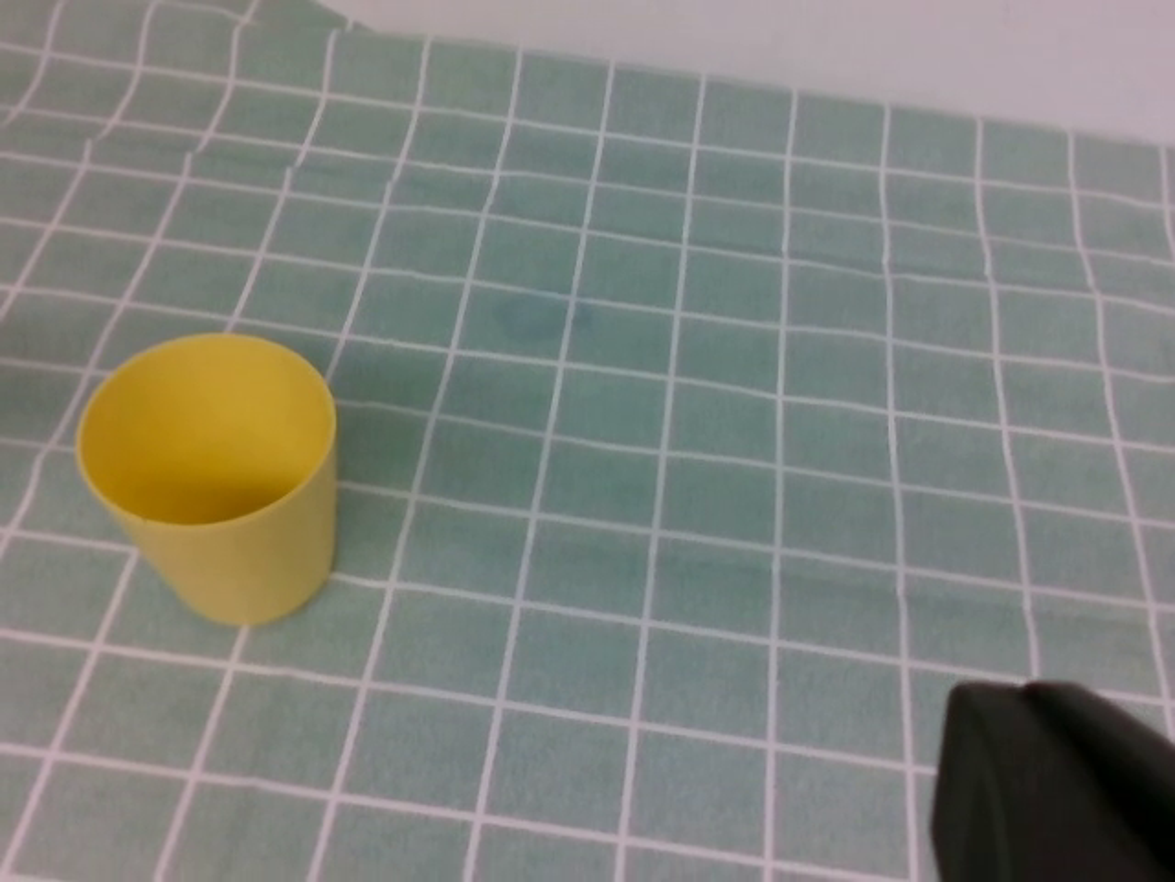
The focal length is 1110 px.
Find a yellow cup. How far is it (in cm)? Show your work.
Location: (206, 440)
Opposite edges: (206, 335), (206, 616)
Size in pixels = 616 − 335 = 281 px
Real size ≈ 9.7 cm
Depth = focal length × real size / size in pixels = 1110 × 9.7 / 281 = 38.3 cm
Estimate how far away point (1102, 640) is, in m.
0.426
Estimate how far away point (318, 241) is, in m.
0.512
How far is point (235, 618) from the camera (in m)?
0.390
